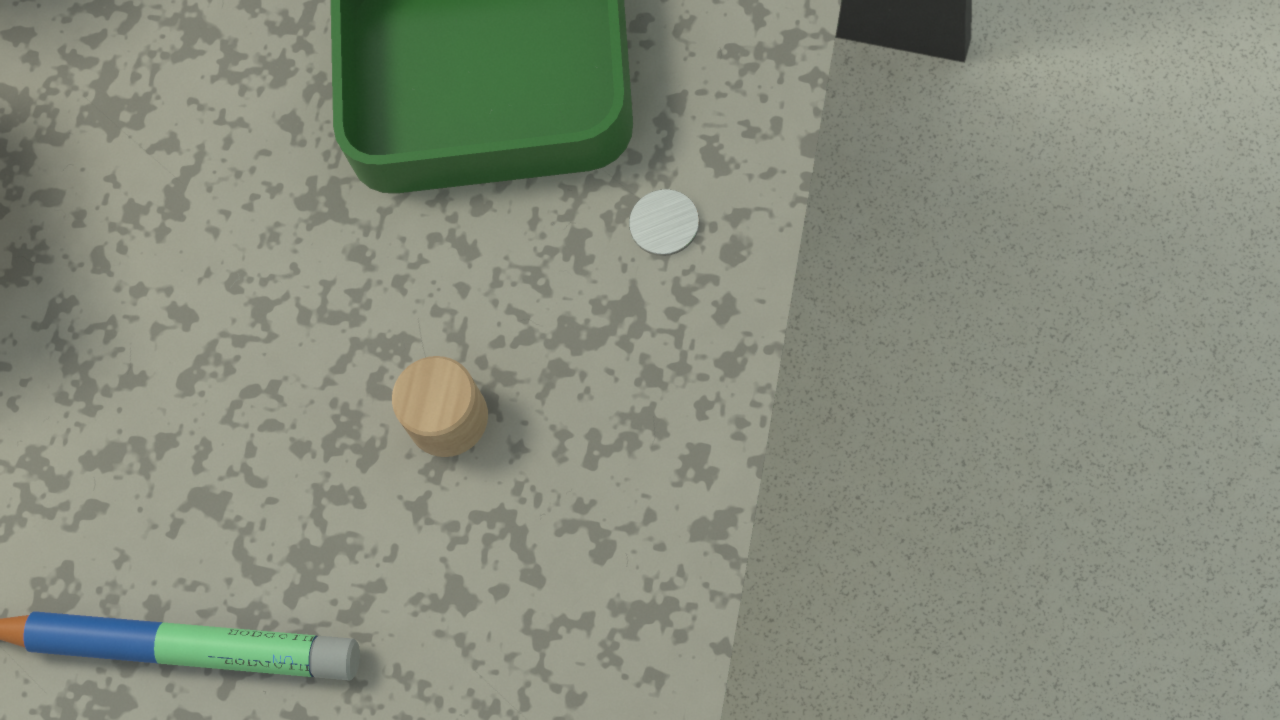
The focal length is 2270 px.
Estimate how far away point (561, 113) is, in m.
0.799
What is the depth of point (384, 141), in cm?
80.4
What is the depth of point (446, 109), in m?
0.805
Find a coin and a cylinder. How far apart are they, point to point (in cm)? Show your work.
Coin: at (664, 222), depth ≈ 78.0 cm
Cylinder: at (440, 406), depth ≈ 74.3 cm
Offset across the image ≈ 9.7 cm
Depth offset = 78.0 - 74.3 = 3.7 cm
Total distance = √(offset across the image² + depth offset²) = √(9.7² + 3.7²) = 10.4 cm
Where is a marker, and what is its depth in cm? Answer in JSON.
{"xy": [184, 644], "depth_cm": 73.8}
